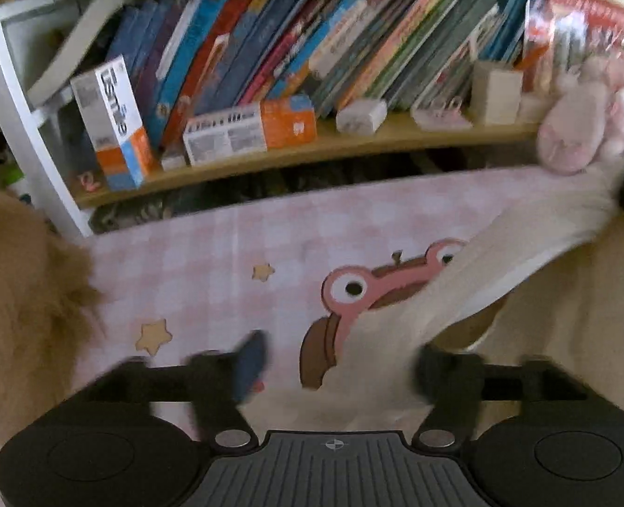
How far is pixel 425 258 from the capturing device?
282 millimetres

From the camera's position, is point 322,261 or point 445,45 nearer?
point 322,261

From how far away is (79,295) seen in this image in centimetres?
28.7

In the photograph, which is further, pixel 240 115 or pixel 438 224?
pixel 240 115

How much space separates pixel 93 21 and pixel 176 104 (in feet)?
0.500

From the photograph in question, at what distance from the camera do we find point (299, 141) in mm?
371

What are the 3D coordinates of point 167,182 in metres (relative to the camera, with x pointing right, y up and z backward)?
(-0.165, 0.080, -0.368)

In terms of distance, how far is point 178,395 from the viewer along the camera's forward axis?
79 mm

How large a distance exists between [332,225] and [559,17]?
43.2cm

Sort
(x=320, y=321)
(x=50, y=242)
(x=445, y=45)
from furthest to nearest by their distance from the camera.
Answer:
1. (x=445, y=45)
2. (x=50, y=242)
3. (x=320, y=321)

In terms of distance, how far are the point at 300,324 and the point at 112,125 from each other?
0.276m

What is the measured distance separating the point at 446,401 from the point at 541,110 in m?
0.445

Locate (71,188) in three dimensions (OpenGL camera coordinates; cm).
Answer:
(-31.3, 8.2, -36.7)

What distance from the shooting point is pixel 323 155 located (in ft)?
1.213

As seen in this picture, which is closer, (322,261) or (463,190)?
(322,261)

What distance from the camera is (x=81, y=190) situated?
1.225 feet

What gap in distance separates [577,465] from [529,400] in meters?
0.026

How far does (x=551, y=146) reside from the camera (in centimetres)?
34.2

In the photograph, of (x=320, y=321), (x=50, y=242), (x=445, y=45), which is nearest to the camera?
(x=320, y=321)

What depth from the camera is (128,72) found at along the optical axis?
1.087ft

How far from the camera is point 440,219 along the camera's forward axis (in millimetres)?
310

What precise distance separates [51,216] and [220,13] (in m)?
0.313

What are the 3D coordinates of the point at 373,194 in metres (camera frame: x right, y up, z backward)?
(0.062, 0.059, -0.346)
